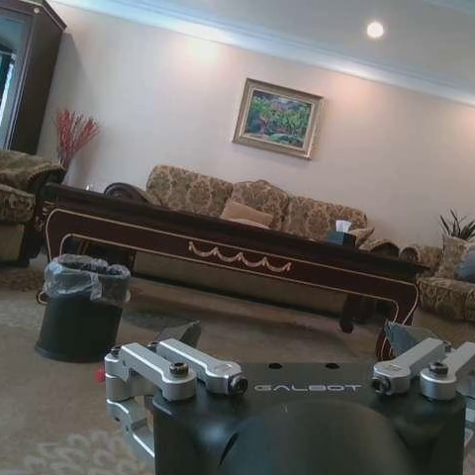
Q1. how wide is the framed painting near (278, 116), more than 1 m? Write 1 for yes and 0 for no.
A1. 0

